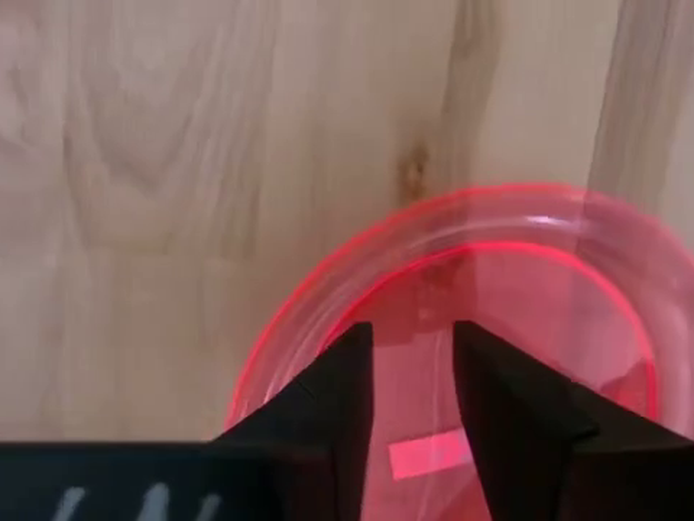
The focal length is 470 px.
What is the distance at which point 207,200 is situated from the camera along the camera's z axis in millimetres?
122

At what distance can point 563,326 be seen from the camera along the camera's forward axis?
0.143m

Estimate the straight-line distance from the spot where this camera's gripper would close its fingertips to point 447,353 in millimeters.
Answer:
34

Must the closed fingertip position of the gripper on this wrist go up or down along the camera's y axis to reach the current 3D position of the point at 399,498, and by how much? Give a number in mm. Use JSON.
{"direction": "down", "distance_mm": 53}

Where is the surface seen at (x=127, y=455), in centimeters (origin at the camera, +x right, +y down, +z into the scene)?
(-1.6, 1.4, 3.5)

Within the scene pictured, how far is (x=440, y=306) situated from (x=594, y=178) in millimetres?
62

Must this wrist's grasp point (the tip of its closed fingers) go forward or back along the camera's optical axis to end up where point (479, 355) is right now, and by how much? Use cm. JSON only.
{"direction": "back", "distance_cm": 2.7}

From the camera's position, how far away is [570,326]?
143mm

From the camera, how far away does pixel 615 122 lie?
0.138 m

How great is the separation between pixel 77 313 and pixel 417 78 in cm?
10.8

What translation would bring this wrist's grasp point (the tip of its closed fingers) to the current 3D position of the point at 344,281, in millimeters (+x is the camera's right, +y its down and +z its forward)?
(-15, -14, 22)

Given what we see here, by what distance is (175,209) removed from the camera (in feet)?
0.399

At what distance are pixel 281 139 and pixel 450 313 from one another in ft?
0.224

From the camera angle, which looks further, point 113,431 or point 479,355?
point 113,431

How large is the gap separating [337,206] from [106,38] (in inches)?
2.68

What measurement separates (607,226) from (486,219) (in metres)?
0.042

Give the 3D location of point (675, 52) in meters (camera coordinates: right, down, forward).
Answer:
(0.100, -0.063, 0.137)

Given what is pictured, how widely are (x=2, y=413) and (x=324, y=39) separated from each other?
0.416ft

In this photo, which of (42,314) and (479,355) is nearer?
(479,355)

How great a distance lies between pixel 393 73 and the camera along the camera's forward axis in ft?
0.408

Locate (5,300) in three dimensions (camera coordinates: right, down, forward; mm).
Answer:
(-85, 10, 119)

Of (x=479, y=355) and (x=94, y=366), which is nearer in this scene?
(x=479, y=355)

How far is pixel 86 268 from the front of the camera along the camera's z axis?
121mm

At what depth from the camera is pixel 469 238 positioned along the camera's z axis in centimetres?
13.5

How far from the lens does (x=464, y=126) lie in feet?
0.426

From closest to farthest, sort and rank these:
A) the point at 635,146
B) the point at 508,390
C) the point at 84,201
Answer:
the point at 508,390
the point at 84,201
the point at 635,146

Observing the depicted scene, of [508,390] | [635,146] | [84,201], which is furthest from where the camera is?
[635,146]
